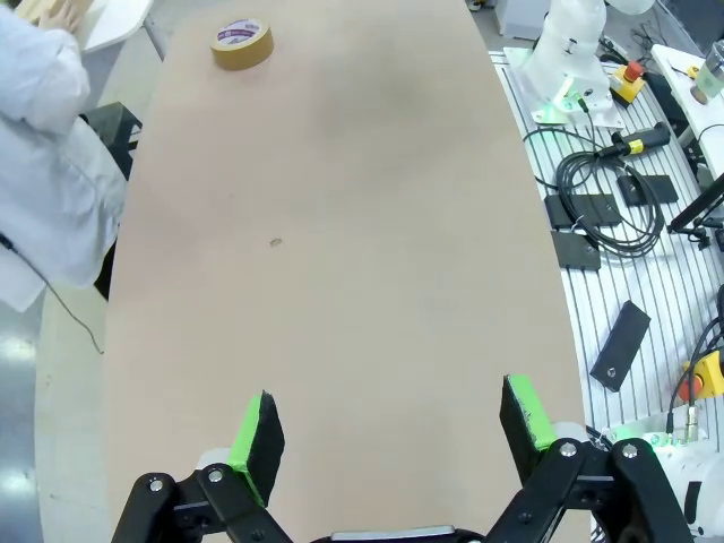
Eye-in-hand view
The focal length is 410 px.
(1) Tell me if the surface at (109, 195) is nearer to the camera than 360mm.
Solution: no
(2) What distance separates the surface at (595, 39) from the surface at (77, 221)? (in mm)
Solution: 1036
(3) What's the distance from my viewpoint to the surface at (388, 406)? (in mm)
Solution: 436
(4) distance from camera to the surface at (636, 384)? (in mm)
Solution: 563
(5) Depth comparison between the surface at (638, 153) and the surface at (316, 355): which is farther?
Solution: surface at (638, 153)
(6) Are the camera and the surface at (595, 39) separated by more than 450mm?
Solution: yes
